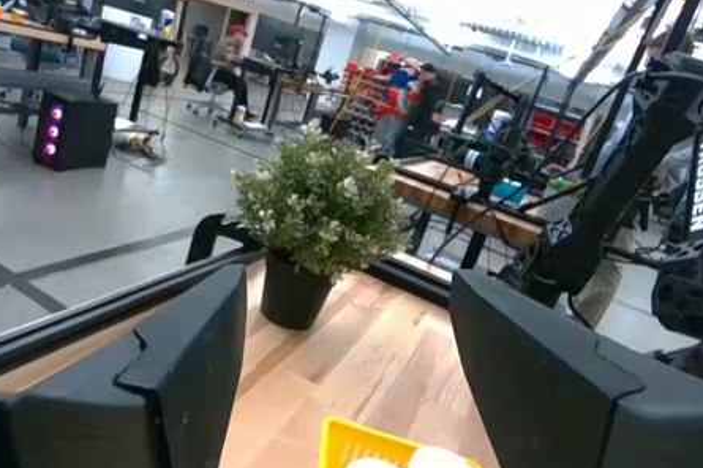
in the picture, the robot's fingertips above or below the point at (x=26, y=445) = above
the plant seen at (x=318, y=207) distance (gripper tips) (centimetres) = 39
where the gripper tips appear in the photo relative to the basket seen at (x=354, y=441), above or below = above
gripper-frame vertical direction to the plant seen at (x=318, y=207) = down
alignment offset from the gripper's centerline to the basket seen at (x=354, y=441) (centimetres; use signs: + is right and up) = (2, -21)
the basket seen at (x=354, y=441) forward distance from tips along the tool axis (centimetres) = 17
